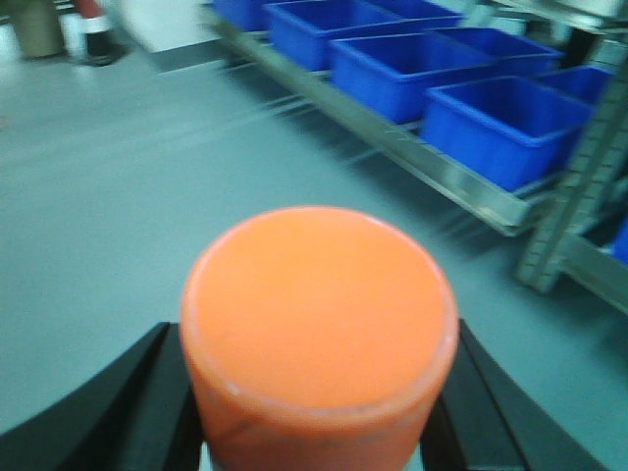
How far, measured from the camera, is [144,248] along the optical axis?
159.2 cm

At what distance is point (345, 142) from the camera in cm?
208.2

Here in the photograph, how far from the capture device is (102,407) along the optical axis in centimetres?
8.6

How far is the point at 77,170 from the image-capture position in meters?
1.886

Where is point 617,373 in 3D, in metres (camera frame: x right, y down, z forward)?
(0.851, 0.429, 1.311)

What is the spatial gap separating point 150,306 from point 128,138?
0.918 metres

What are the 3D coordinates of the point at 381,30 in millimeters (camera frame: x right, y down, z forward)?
(299, -688, 1827)

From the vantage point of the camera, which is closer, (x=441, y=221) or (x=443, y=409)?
(x=443, y=409)

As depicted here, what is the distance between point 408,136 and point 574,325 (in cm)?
73.2

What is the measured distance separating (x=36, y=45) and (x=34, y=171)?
0.892 meters

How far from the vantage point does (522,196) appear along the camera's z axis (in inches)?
51.68

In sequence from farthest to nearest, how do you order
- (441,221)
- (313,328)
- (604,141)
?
(441,221), (604,141), (313,328)

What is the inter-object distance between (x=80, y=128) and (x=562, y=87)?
6.208ft

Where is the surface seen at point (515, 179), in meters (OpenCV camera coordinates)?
(0.558, -0.092, 1.271)

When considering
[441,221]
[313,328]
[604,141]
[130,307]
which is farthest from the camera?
[441,221]

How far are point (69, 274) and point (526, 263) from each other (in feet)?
4.589

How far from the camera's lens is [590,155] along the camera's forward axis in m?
1.194

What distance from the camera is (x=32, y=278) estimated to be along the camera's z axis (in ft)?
4.874

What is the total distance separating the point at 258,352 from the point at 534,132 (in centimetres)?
169.2

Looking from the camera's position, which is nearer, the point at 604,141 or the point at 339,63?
the point at 604,141

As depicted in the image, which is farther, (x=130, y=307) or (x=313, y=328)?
(x=130, y=307)

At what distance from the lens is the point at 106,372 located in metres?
0.102

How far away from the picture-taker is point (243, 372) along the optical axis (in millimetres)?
82
